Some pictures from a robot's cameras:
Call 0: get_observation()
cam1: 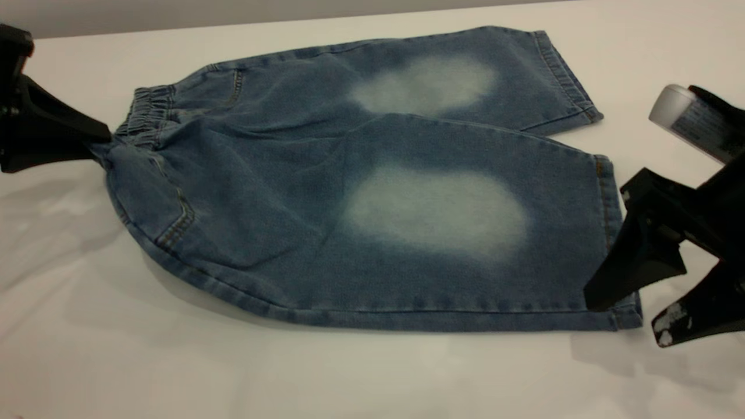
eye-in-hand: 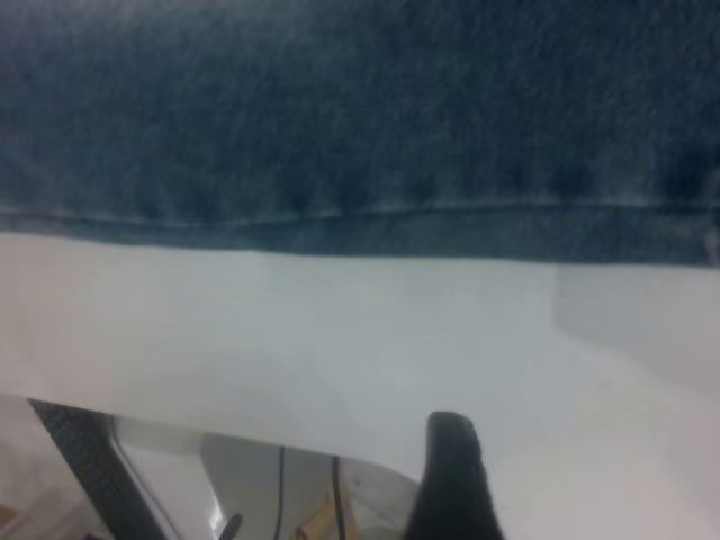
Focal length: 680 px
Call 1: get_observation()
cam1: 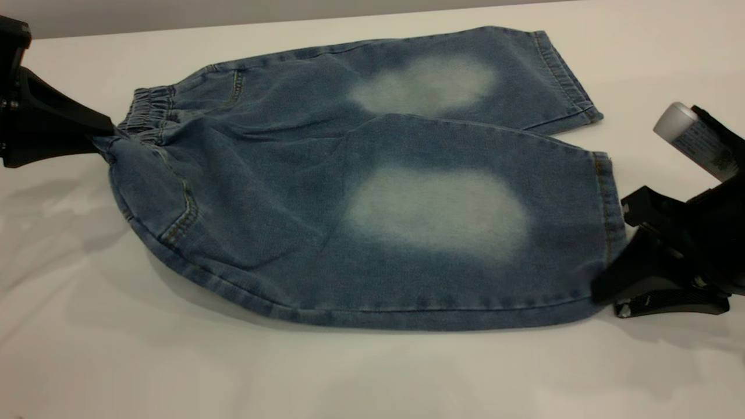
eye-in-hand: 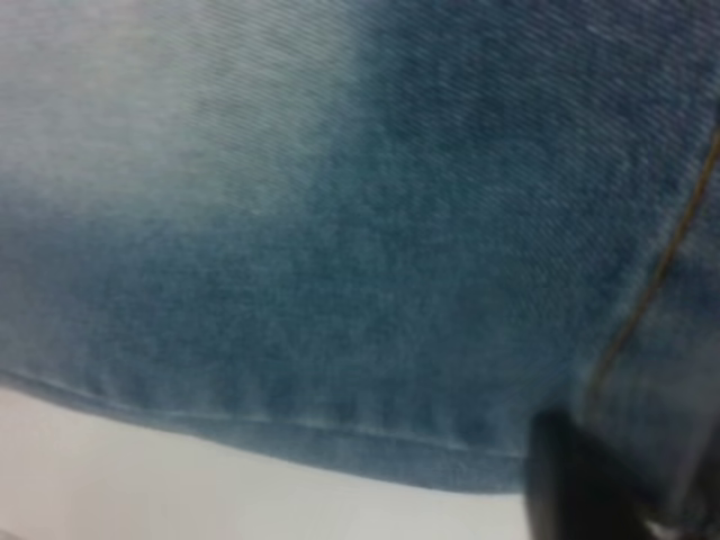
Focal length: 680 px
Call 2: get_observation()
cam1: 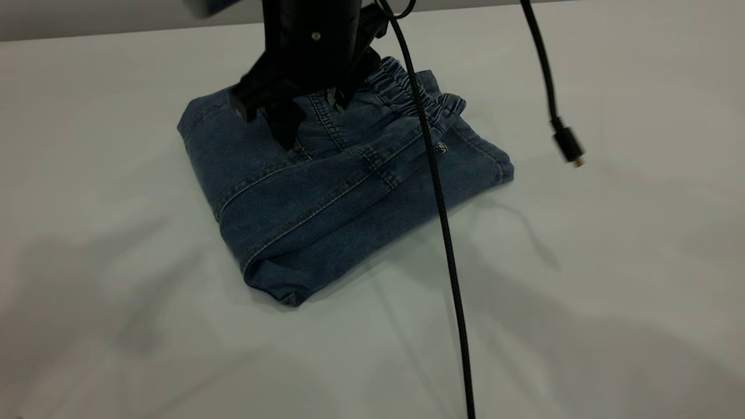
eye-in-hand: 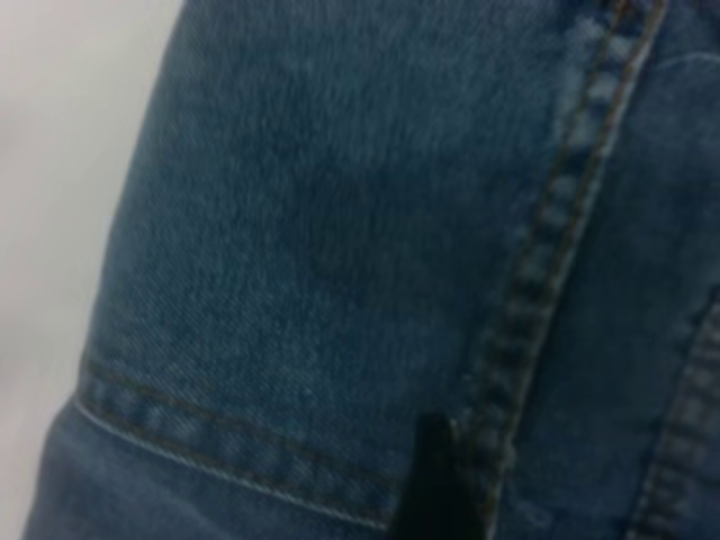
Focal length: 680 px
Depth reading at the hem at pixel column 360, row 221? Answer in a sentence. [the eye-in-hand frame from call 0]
The distance from the camera to the hem at pixel column 360, row 221 is 190 mm.
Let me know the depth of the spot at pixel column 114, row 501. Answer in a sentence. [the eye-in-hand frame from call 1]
The camera is separated from the spot at pixel column 114, row 501 by 259 mm.
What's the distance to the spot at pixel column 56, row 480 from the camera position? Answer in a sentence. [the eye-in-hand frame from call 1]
From the lens, the spot at pixel column 56, row 480 is about 280 mm away.
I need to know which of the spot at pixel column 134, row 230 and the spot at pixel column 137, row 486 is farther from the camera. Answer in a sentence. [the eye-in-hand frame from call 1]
Measured from the camera, the farther of the spot at pixel column 134, row 230 and the spot at pixel column 137, row 486 is the spot at pixel column 137, row 486.
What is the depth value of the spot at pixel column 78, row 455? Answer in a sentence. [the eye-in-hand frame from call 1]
The spot at pixel column 78, row 455 sits 263 mm from the camera.
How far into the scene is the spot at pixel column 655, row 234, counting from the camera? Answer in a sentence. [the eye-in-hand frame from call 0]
The estimated depth of the spot at pixel column 655, row 234 from the camera is 155 mm.
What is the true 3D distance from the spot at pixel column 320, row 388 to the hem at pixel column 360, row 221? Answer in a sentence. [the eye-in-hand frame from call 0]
The Euclidean distance from the spot at pixel column 320, row 388 to the hem at pixel column 360, row 221 measures 72 mm.
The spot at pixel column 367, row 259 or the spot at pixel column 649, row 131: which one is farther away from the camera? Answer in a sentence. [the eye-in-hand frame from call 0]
Between the spot at pixel column 367, row 259 and the spot at pixel column 649, row 131, the one lying at greater depth is the spot at pixel column 367, row 259.
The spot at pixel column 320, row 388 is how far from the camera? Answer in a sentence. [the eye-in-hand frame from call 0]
In camera coordinates, the spot at pixel column 320, row 388 has a depth of 236 mm.
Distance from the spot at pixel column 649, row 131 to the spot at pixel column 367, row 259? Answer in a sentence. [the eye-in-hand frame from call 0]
The vector from the spot at pixel column 367, row 259 to the spot at pixel column 649, row 131 has a length of 85 mm.
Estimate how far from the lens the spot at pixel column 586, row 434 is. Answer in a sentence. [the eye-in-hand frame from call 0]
From the lens, the spot at pixel column 586, row 434 is about 192 mm away.
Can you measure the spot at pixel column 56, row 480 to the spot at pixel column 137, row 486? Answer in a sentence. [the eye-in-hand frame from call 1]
The spot at pixel column 56, row 480 and the spot at pixel column 137, row 486 sit about 56 mm from each other.
